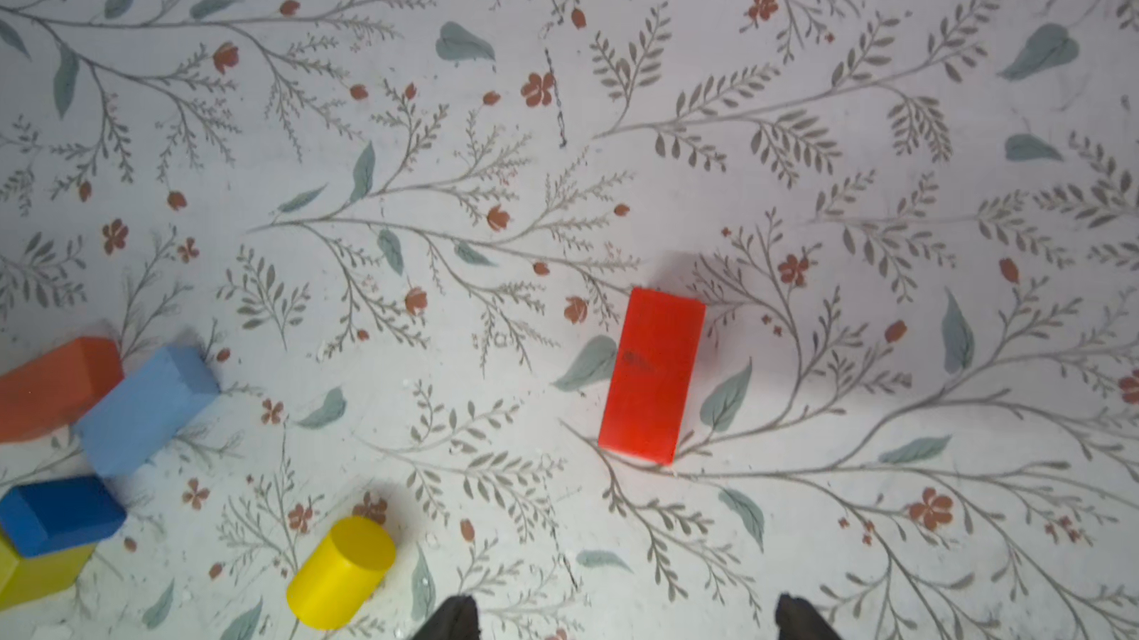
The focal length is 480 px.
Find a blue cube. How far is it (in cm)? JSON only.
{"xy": [132, 422], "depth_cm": 22.5}
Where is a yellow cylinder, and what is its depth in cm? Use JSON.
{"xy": [336, 579], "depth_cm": 19.1}
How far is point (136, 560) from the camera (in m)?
0.24
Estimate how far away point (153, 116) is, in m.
0.25
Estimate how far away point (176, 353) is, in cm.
22.8
